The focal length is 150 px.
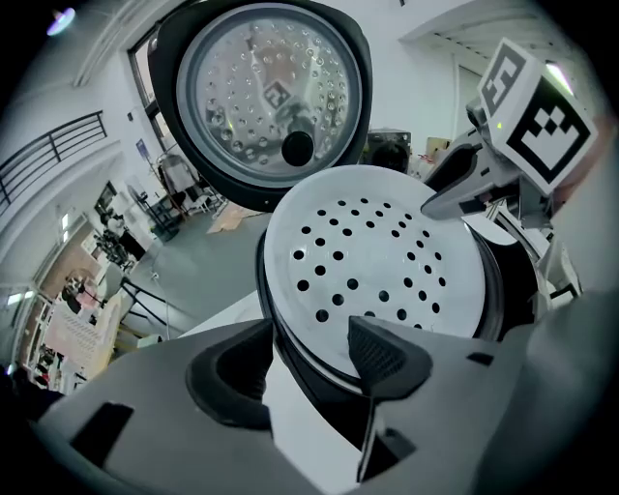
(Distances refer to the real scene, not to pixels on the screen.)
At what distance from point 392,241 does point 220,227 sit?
8.293 feet

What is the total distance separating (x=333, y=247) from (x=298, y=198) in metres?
0.05

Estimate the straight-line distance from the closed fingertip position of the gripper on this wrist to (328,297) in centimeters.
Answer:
1.4

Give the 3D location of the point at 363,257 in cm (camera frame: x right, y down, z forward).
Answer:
(4.8, 1.0, 12.7)

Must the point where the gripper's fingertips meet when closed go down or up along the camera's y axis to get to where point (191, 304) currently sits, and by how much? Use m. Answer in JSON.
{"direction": "down", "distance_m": 0.577}

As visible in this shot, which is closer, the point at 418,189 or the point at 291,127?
the point at 418,189

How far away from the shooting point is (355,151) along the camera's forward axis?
0.20m

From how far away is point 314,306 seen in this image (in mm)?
111

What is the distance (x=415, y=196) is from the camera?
132 millimetres

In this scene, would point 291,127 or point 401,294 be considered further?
point 291,127

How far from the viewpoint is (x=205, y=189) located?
258.6cm

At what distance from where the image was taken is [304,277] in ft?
0.39

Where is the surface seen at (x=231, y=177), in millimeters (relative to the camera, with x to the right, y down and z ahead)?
(-86, -76, 140)

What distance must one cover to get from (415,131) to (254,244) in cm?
316.7

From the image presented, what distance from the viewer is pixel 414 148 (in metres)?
2.00

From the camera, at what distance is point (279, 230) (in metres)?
0.11

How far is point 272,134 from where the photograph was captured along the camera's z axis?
14.5 centimetres

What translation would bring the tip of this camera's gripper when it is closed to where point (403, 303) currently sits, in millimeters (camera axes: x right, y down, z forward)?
(74, -4, 1)

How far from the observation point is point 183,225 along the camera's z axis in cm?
257.0

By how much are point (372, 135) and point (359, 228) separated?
6.431 feet

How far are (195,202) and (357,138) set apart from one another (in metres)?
3.73

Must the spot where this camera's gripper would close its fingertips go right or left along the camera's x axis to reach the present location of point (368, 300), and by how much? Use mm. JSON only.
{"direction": "right", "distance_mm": 40}

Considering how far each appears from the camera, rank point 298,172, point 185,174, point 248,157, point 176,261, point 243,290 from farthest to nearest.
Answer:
point 185,174 → point 176,261 → point 243,290 → point 298,172 → point 248,157

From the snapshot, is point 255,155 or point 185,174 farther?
point 185,174

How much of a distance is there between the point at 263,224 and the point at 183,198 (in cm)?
241.4

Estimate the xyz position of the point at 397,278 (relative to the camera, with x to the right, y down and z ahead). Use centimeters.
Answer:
(8.0, 2.9, 12.0)

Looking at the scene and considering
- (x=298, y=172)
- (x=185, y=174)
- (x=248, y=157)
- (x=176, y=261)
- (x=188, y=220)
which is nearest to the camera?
(x=248, y=157)
